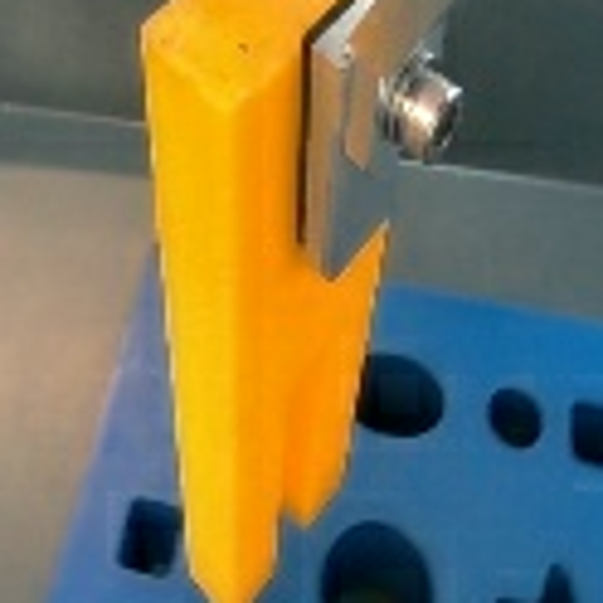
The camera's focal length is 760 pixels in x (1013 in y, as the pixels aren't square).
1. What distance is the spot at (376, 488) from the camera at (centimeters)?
Approx. 30.0 centimeters.
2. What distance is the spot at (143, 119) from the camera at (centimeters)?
Approx. 46.8 centimeters.
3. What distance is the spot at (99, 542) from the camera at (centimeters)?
Approx. 29.0 centimeters.
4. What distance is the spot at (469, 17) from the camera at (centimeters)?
Approx. 40.9 centimeters.
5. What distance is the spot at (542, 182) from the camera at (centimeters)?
Approx. 44.3 centimeters.
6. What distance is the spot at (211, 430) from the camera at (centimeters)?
Approx. 17.2 centimeters.
